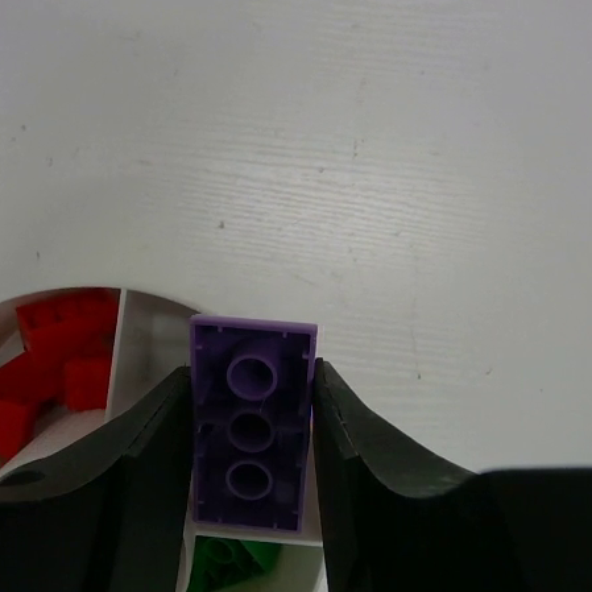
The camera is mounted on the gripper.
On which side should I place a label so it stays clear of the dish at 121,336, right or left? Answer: right
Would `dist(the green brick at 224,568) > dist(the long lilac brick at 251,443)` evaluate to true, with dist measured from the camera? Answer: yes
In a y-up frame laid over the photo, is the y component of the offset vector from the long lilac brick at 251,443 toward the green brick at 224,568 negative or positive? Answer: negative
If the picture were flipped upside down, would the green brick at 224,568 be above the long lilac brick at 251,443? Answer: yes
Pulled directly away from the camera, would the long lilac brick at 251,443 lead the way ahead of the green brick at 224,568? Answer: no
